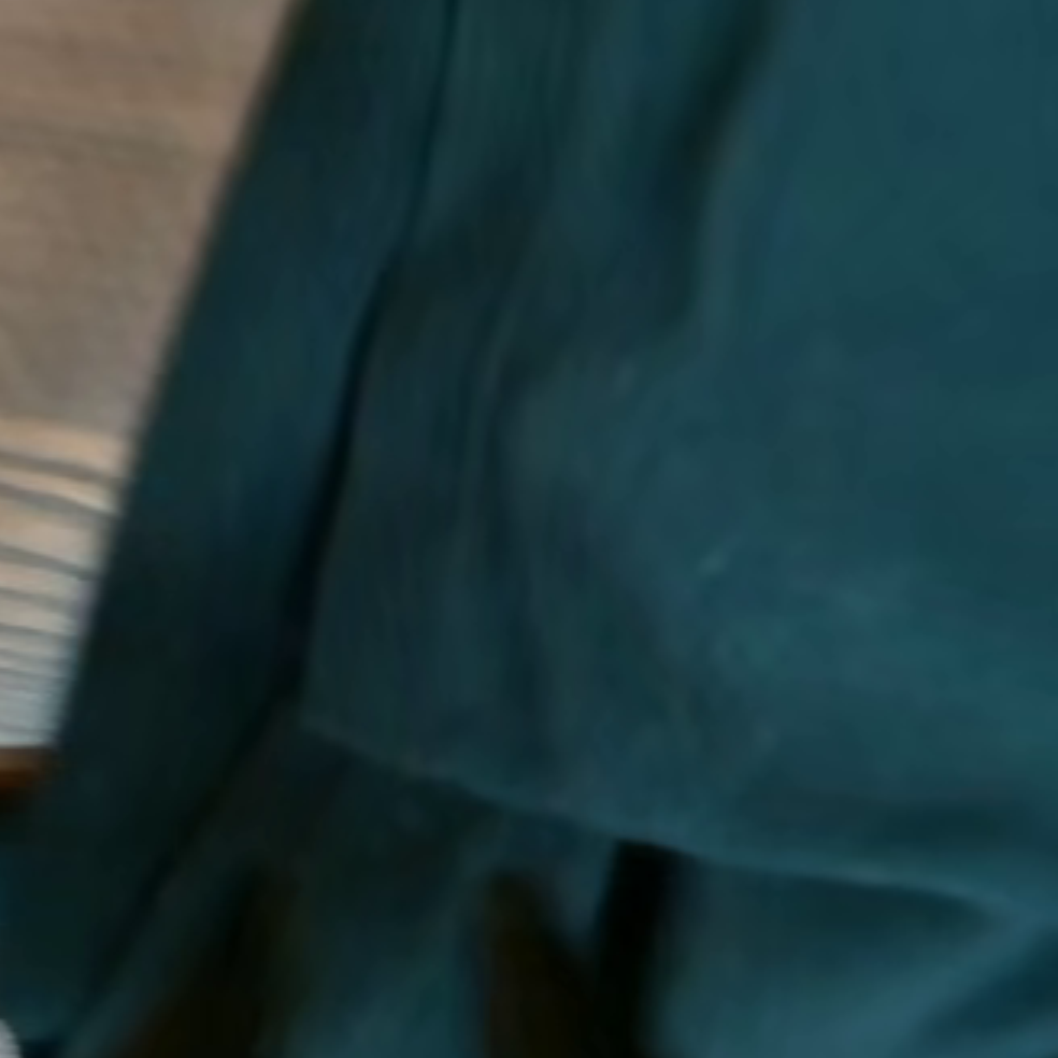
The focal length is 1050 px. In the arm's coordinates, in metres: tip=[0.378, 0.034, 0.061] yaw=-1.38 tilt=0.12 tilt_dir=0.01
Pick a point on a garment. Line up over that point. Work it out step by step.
Garment: pixel (778, 488)
Where the gripper would land: (374, 633)
Error right in the image ≈ 0.056 m
Error up in the image ≈ 0.023 m
Image right, in the arm's axes = (cos(yaw), sin(yaw)) = (cos(-1.38), sin(-1.38)) = (0.190, -0.982)
Image up, in the arm's axes = (-sin(yaw), cos(yaw)) = (0.982, 0.190)
Move = error right · image right + error up · image up = 0.056 · (0.190, -0.982) + 0.023 · (0.982, 0.190) = (0.033, -0.051) m
New position = tip + move = (0.378, 0.034) + (0.033, -0.051) = (0.411, -0.017) m
Distance to move = √(0.033² + (-0.051)²) = 0.061 m
Lined up to begin with (within 0.02 m)? 0.061 ≥ 0.02, so no
